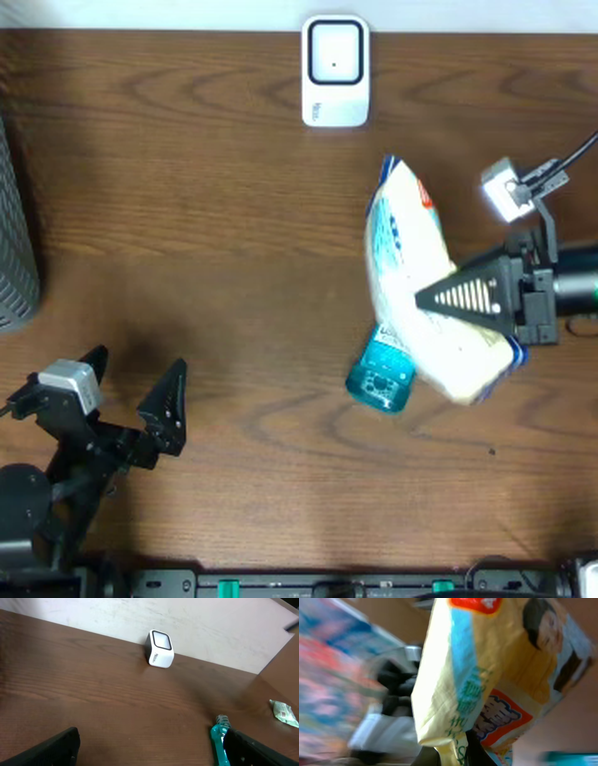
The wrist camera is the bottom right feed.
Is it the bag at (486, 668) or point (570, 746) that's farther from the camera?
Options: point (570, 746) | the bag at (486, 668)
point (570, 746)
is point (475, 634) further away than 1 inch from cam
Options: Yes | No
Yes
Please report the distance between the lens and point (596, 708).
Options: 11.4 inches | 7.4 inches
11.4 inches
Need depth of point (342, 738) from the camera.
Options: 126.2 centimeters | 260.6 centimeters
126.2 centimeters
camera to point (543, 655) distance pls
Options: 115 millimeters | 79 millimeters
79 millimeters
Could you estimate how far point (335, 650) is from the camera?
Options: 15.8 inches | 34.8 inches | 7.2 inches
34.8 inches
